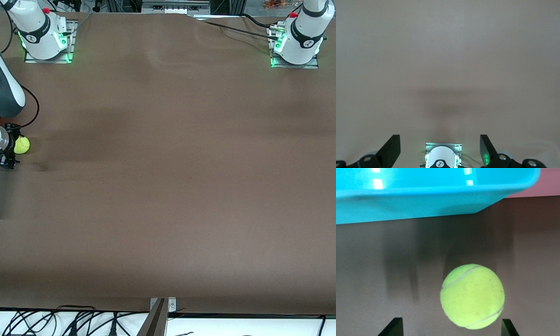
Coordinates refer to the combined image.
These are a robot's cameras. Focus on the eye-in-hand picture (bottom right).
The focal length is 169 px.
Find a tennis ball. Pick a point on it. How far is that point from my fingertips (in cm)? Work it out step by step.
Where the fingertips would meet: at (453, 322), depth ≈ 16.4 cm
Tennis ball: at (473, 297), depth ≈ 15.1 cm
Ahead = object depth - fingertip depth = 15.1 - 16.4 = -1.3 cm
Right of the fingertips ≈ 1.8 cm
Down from the fingertips ≈ -2.8 cm
Distance = √(ahead² + right² + down²) = √((-1.3)² + 1.8² + (-2.8)²) = 3.6 cm
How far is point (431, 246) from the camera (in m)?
0.200
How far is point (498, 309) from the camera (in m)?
0.158
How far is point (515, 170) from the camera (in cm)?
12.8
